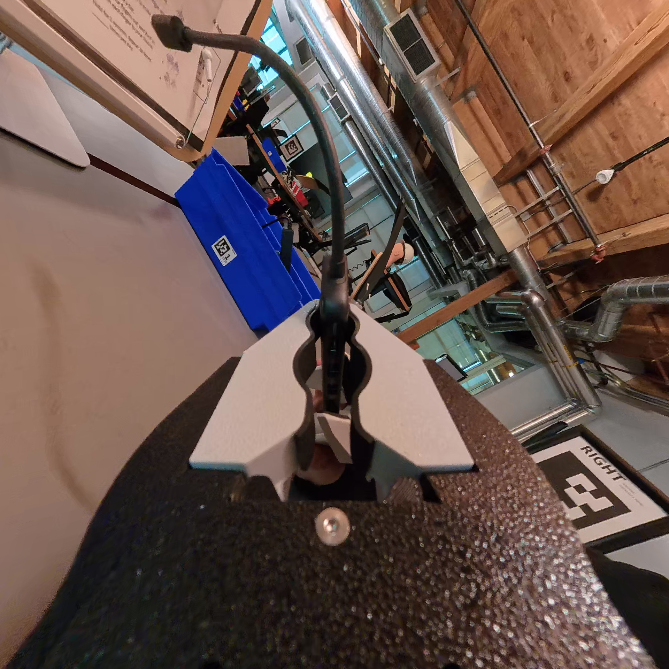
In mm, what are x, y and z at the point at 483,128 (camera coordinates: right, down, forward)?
(1982, -2744, 3743)

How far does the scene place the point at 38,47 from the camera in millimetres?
176

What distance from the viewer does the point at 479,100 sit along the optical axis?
3.695m

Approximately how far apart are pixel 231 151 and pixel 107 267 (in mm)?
3481

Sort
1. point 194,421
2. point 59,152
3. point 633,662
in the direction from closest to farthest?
point 633,662, point 194,421, point 59,152

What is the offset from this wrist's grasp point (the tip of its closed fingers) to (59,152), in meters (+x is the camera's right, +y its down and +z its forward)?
(-0.271, -0.164, 0.123)

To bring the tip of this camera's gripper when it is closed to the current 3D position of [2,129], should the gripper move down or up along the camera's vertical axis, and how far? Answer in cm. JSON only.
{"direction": "up", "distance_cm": 15.8}

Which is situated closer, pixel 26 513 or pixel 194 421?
pixel 194 421

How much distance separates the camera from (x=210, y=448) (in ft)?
0.220

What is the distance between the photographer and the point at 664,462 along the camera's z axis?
2.540 meters

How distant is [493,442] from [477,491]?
0.015m

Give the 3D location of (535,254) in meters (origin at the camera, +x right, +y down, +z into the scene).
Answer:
(2.779, -1.099, 3.876)

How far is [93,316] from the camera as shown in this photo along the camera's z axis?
218 mm

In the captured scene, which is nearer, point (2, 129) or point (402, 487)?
point (402, 487)

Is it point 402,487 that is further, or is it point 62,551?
point 62,551

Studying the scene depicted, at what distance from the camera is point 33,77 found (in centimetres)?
30.5

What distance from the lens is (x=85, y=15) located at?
0.187 meters

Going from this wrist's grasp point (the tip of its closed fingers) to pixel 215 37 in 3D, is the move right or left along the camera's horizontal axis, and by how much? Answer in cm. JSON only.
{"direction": "left", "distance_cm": 4.3}

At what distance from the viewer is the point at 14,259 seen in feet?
0.617

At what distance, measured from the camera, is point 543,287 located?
134.96 inches

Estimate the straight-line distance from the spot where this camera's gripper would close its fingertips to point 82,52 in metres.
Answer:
0.257

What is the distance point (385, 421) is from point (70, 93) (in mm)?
557

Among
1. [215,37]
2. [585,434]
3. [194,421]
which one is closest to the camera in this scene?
[194,421]

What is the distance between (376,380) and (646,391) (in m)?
4.753

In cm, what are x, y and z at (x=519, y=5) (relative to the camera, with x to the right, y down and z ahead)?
(170.9, -304.3, 259.5)

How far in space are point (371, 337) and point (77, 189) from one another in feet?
1.148

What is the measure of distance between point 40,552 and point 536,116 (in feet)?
14.659
